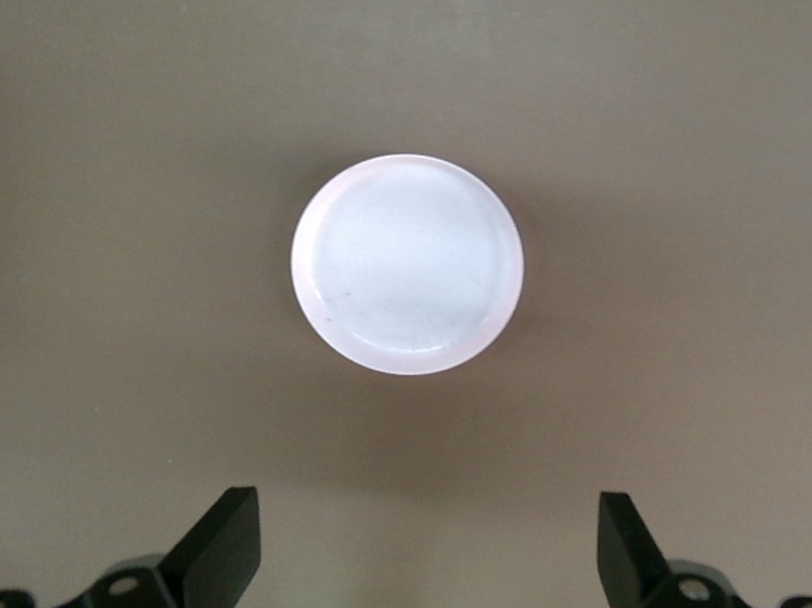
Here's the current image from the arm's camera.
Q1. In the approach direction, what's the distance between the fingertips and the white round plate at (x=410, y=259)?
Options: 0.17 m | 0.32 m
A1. 0.32 m

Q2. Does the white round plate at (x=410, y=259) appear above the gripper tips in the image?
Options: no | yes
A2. yes

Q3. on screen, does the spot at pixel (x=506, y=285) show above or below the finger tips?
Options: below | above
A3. above

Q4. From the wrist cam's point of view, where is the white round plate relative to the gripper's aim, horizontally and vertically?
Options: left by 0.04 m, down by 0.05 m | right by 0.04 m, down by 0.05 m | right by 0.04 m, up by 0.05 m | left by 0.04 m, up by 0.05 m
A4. left by 0.04 m, up by 0.05 m

